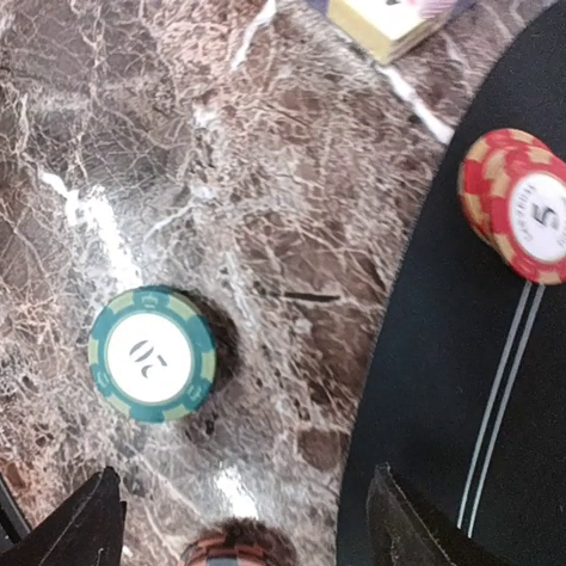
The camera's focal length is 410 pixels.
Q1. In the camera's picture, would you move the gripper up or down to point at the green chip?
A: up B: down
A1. A

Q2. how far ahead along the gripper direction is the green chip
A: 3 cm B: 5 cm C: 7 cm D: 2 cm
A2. A

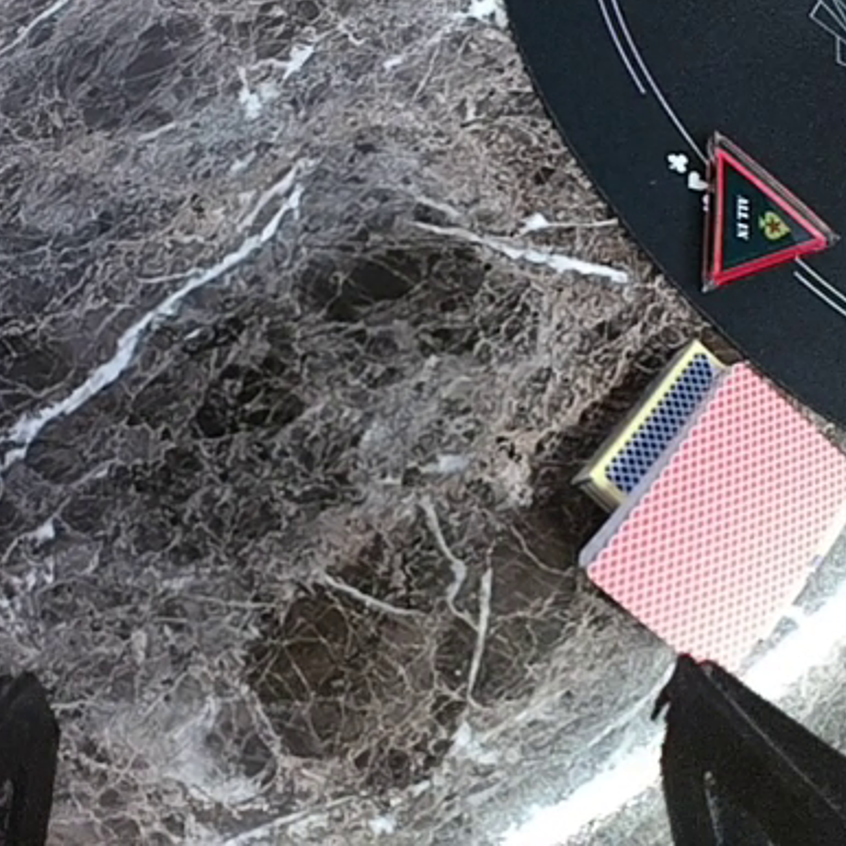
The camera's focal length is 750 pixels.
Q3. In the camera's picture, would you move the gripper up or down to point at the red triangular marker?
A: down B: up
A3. B

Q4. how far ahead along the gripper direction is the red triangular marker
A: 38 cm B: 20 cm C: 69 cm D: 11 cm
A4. B

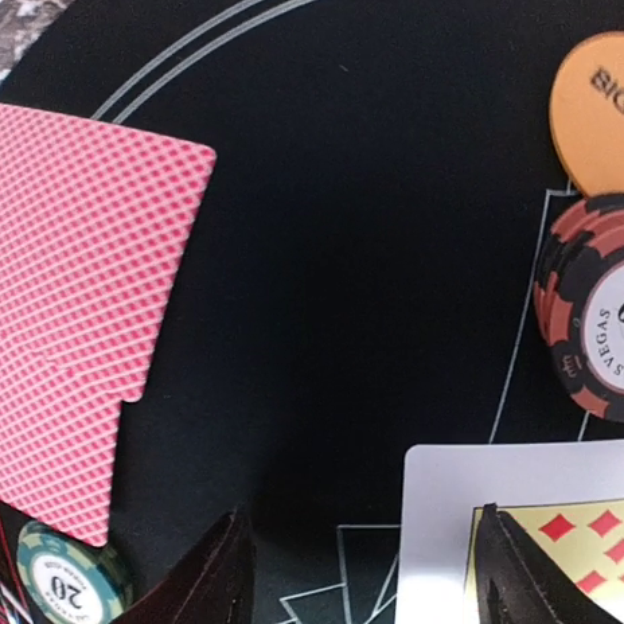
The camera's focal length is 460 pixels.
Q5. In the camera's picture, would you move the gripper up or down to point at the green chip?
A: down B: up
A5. A

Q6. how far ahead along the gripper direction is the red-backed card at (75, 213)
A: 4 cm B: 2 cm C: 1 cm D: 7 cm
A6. A

